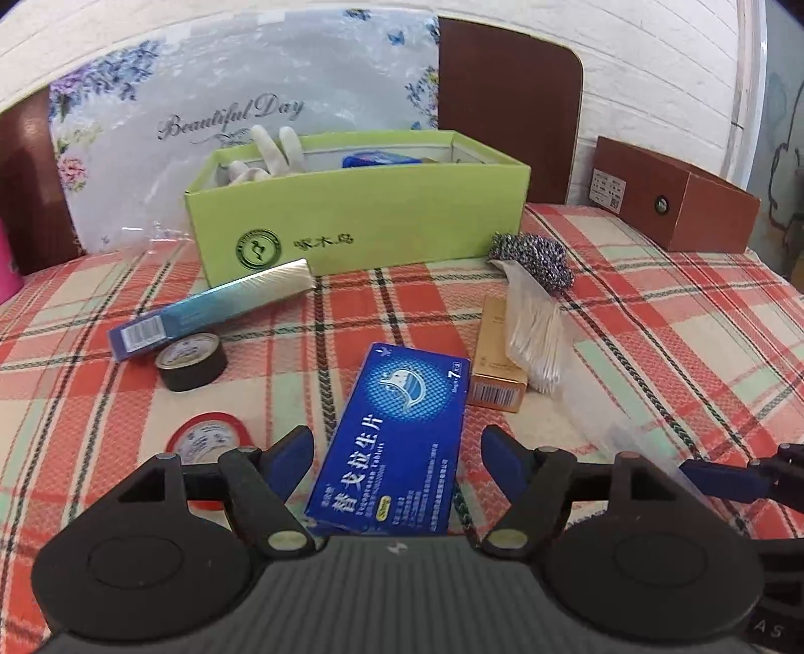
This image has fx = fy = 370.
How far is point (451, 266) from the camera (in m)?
0.315
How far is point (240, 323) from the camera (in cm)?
24.9
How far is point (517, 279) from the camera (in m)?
0.231
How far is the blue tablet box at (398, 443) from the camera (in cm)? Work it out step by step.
Physical span ≈ 5.4 cm
Opposite edges: (334, 433), (459, 453)
Span in the image = sqrt((459 - 334)^2 + (453 - 433)^2) = 127 px
Distance from the camera = focal length * physical span / span in the image = 370 * 5.4 / 127 = 15.7 cm
